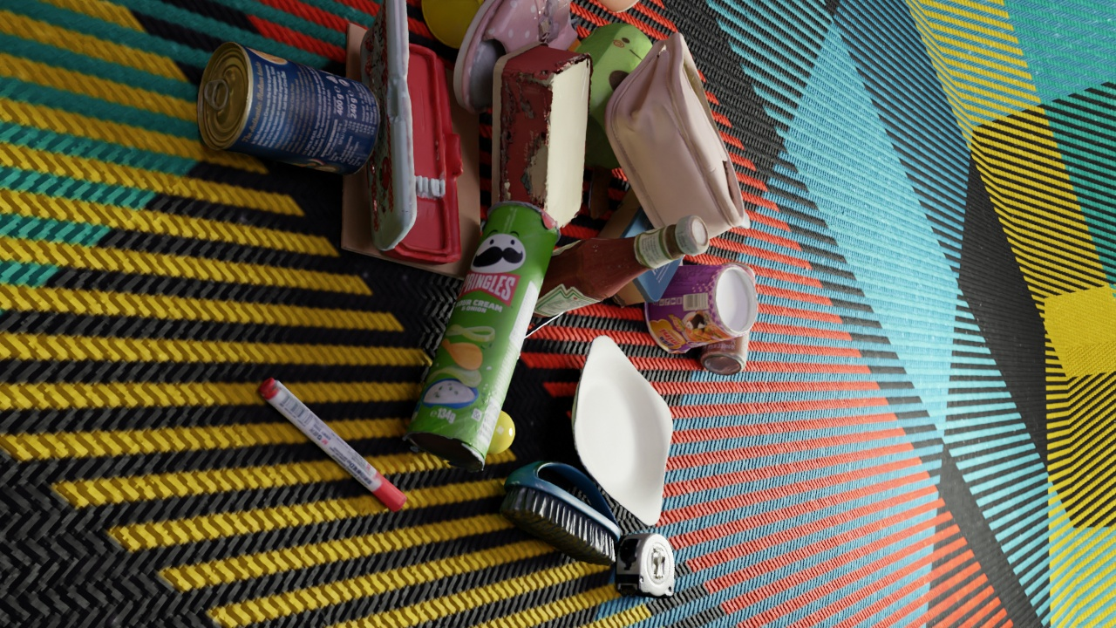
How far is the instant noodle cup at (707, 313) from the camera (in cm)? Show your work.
Opposite edges: (644, 308), (757, 308)
Actual size parallel to the image plane ~ 13.4 cm
Size in pixels = 757 - 644 = 113 px
Focal length ~ 800 px
Depth = focal length * actual size / size in pixels = 800 * 13.4 / 113 = 94.9 cm
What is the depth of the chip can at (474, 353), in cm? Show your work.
Opposite edges: (529, 204), (443, 459)
Actual size parallel to the image plane ~ 23.3 cm
Size in pixels = sqrt((529 - 443)**2 + (459 - 204)**2) = 269 px
Depth = focal length * actual size / size in pixels = 800 * 23.3 / 269 = 69.3 cm
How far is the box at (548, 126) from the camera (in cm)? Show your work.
Opposite edges: (570, 51), (558, 227)
Actual size parallel to the image plane ~ 16.7 cm
Size in pixels = sqrt((570 - 558)**2 + (227 - 51)**2) = 176 px
Depth = focal length * actual size / size in pixels = 800 * 16.7 / 176 = 75.9 cm
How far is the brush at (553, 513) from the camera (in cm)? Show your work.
Opposite edges: (507, 477), (619, 540)
Actual size parallel to the image plane ~ 11.9 cm
Size in pixels = sqrt((619 - 507)**2 + (540 - 477)**2) = 129 px
Depth = focal length * actual size / size in pixels = 800 * 11.9 / 129 = 73.8 cm
